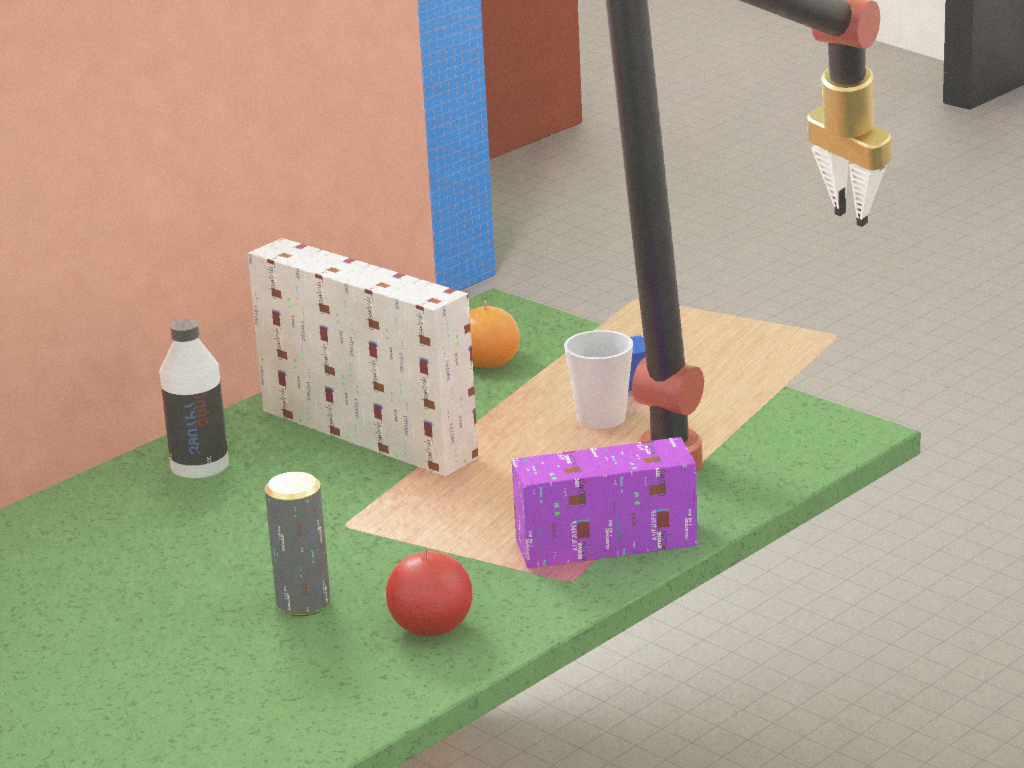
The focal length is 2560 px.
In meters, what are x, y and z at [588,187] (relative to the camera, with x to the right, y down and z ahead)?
(0.161, -0.414, 5.401)

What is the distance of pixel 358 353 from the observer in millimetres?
2750

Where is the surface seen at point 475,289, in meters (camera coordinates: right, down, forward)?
(-0.070, -0.182, 4.934)

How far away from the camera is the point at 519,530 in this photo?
8.401ft

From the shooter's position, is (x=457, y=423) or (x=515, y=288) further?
(x=515, y=288)

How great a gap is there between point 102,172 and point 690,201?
2.597m

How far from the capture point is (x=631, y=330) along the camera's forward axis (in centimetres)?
305.0

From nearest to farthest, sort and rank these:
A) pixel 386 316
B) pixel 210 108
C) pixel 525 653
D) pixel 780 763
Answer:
pixel 525 653 → pixel 386 316 → pixel 210 108 → pixel 780 763

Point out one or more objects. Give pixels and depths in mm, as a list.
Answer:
- bottle (193, 405): 2719 mm
- can (297, 543): 2438 mm

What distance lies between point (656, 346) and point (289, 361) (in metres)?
0.441

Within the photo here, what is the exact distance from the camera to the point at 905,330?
4.666m

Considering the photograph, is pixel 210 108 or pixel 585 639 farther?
pixel 210 108

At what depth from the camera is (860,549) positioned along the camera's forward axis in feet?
12.923

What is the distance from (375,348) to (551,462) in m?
0.286

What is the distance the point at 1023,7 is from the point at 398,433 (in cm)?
339.1

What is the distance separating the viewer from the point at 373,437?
2.784 m

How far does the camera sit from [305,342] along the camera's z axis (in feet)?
9.195

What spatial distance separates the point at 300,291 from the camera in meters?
2.777
